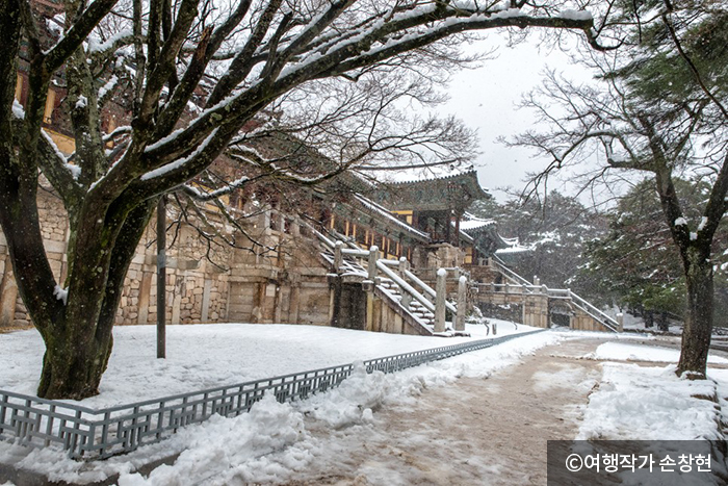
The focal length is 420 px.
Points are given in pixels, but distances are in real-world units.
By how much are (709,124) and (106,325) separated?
10323 millimetres

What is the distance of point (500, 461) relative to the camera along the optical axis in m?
3.95

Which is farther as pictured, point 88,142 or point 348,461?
point 88,142

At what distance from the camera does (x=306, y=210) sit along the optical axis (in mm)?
11398

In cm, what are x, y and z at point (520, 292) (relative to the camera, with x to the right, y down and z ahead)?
(1124, 359, 3003)

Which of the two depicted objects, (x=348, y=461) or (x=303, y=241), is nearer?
(x=348, y=461)

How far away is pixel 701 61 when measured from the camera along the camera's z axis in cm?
664

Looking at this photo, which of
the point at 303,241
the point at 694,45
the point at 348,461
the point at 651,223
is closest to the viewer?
the point at 348,461

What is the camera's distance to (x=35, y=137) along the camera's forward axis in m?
4.42

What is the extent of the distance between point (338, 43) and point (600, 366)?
1023 cm

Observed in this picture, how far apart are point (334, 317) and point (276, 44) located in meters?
11.9

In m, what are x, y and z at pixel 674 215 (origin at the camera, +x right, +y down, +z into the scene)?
(6.10, -0.53, 8.22)

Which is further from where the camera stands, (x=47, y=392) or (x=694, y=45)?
(x=694, y=45)

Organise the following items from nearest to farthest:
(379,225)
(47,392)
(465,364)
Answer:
(47,392) → (465,364) → (379,225)

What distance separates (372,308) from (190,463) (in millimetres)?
11623

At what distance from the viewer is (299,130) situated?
6027 millimetres

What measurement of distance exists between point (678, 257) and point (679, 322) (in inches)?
876

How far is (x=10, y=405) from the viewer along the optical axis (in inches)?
131

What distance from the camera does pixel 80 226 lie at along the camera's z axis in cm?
430

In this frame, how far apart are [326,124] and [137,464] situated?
526 centimetres

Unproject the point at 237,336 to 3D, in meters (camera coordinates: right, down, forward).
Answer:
(-3.26, 2.41, 10.78)

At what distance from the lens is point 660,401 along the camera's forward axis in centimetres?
582

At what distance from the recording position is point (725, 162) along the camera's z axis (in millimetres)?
7668
